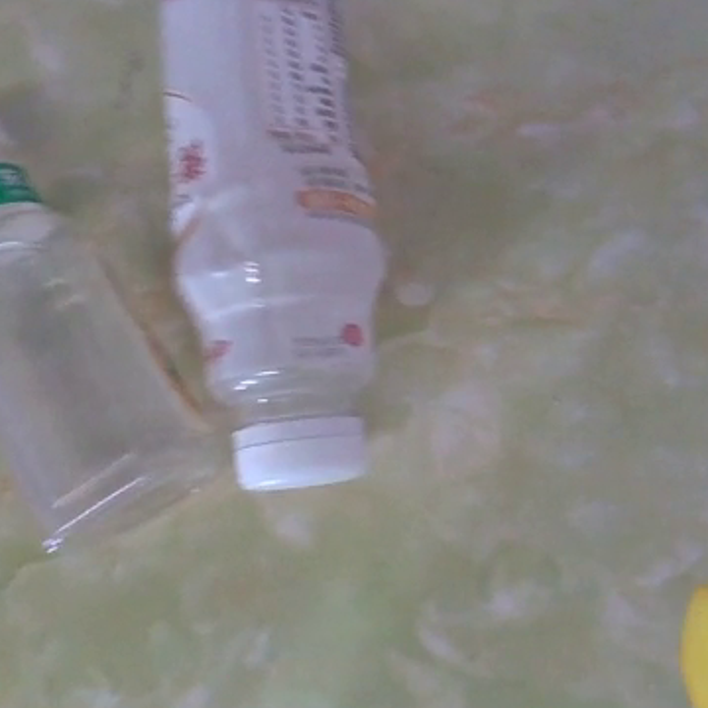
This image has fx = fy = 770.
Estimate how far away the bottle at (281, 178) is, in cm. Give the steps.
True span ≈ 6.0 cm
Opposite edges: (172, 194), (363, 167)
Apparent span = √((363 - 172)² + (194 - 167)²) = 193 px
Distance from the camera = focal length × true span / apparent span = 770 × 6.0 / 193 = 23.9 cm
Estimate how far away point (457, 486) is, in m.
0.26
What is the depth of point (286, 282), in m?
0.22
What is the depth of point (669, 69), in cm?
28.1
